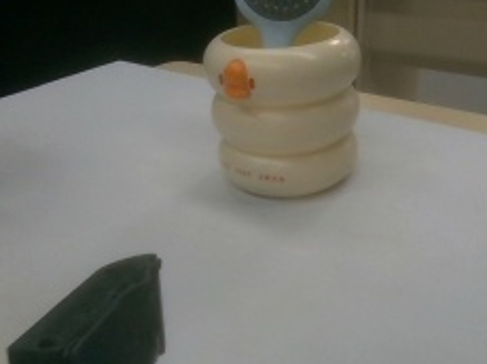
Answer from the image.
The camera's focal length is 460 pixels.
The real width of the cream holder at column 284, row 104 is roughly 9.8cm.
